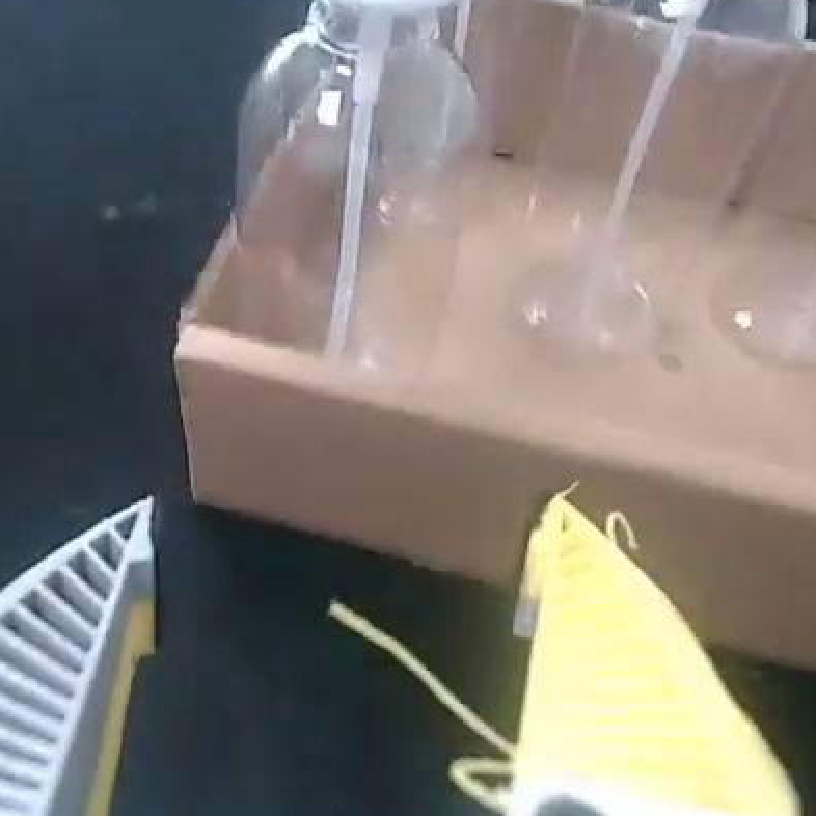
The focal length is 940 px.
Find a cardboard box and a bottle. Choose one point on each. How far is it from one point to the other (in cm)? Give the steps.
Cardboard box: at (787, 497), depth: about 15.9 cm
Bottle: at (360, 109), depth: about 15.6 cm
Gap in the image plane: about 9.6 cm
Depth gap = 15.9 - 15.6 = 0.3 cm
Distance = sqrt(gap in the image plane^2 + depth gap^2) = sqrt(9.6^2 + 0.3^2) = 9.6 cm
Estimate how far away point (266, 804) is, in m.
0.175
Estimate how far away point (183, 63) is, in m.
0.345
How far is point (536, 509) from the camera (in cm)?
18.1
